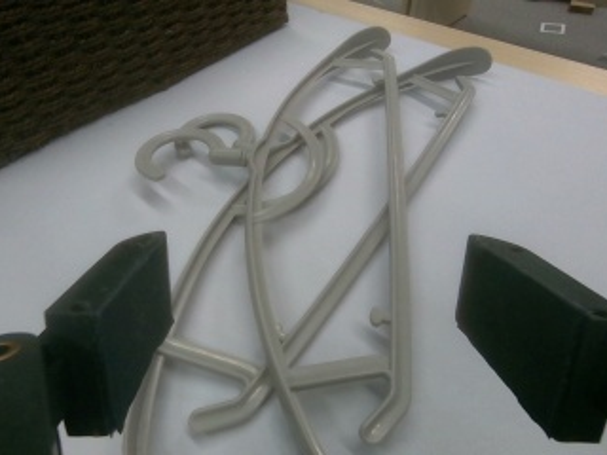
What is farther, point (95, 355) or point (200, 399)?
point (200, 399)

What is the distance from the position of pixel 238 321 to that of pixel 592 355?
17.9 centimetres

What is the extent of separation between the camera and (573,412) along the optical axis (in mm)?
73

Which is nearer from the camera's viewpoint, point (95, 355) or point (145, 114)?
point (95, 355)

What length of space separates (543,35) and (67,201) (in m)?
2.200

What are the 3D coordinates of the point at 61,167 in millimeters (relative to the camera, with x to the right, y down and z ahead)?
(-194, -48, 317)

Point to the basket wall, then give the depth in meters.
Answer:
[67, 65], 0.318 meters

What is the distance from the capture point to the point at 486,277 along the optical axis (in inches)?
3.65

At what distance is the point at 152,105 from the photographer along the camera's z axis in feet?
1.235

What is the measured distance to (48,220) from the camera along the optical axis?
0.279 meters

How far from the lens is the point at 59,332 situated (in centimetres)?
6.3

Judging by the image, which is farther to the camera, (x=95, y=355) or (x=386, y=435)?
(x=386, y=435)

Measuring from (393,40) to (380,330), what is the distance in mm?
350

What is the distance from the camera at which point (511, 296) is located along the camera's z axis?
0.086m

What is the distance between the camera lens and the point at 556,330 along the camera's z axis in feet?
0.244

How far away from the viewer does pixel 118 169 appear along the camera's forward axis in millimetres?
315

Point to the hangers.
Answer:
(321, 190)

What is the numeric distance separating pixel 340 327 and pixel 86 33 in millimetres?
300

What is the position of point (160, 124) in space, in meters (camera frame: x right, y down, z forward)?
(-0.126, -0.091, 0.354)
